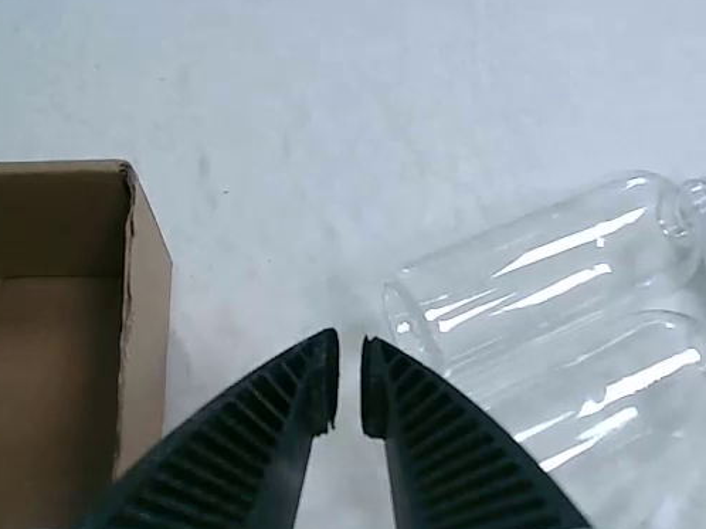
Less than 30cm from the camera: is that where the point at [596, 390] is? Yes.
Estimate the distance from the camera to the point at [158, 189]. 23.6cm.
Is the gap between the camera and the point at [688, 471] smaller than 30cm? Yes.
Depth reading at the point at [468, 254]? 22.3cm.
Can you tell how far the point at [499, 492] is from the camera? 8.9cm.
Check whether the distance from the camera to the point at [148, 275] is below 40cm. Yes.
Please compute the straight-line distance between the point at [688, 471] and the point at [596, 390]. 3.4cm.
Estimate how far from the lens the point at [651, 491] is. 18.3cm.
